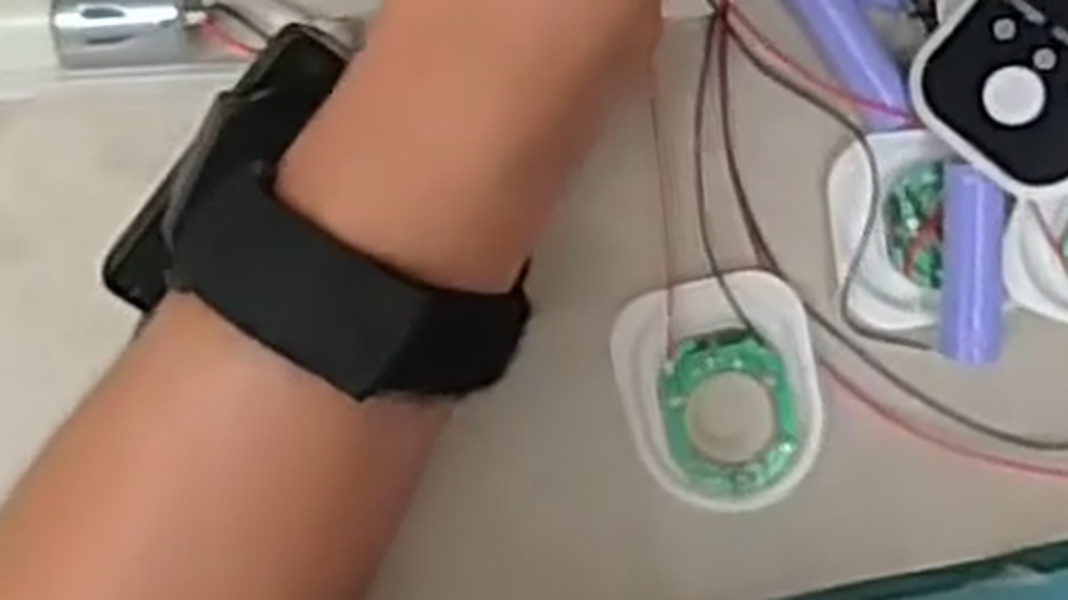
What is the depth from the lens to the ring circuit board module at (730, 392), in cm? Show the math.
Edges: (717, 276), (718, 513)
Real size across the view ≈ 5.9 cm
Size in the image = √((718 - 717)² + (513 - 276)²) = 237 px
Focal length ≈ 1510 px
Depth = focal length · real size / size in the image = 1510 · 5.9 / 237 = 37.6 cm
